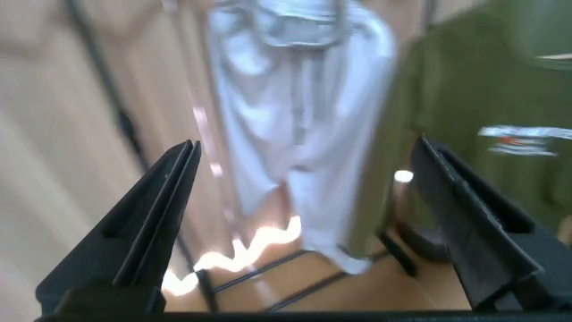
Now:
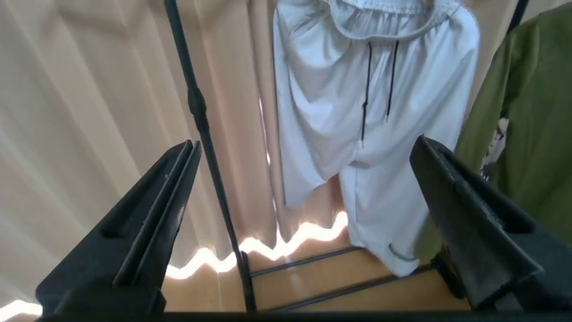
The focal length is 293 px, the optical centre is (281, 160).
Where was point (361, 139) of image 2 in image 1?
[299, 144]
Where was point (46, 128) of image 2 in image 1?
out of view
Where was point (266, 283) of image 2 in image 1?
[230, 296]
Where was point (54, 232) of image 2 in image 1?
out of view
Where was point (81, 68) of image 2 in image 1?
out of view
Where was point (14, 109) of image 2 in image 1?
out of view
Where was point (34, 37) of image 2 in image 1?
out of view
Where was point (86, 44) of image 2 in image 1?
out of view
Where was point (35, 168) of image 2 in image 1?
out of view
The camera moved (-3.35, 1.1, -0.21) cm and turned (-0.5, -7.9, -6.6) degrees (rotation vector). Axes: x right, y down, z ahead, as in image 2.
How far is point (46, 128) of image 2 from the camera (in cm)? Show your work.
In image 1: out of view, so can't triangulate
Estimated depth ≈ 68.9 cm
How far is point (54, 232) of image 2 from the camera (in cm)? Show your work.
In image 1: out of view, so can't triangulate
Estimated depth ≈ 90.8 cm
